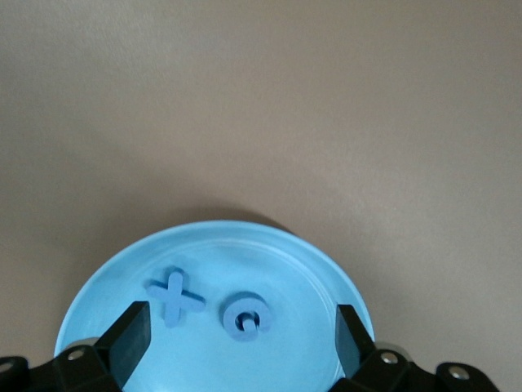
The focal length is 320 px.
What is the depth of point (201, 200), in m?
0.201
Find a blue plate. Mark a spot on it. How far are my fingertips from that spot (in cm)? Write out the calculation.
Where the fingertips would meet: pixel (243, 319), depth ≈ 16.4 cm
Blue plate: pixel (225, 259), depth ≈ 20.3 cm
Forward = object depth − fingertip depth = 20.3 − 16.4 = 3.9 cm
Right of the fingertips ≈ -1.4 cm
Down from the fingertips ≈ -2.4 cm
Total distance = √(forward² + right² + down²) = √(3.9² + (-1.4)² + (-2.4)²) = 4.8 cm
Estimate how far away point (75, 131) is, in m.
0.185
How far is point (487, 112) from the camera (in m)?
0.211
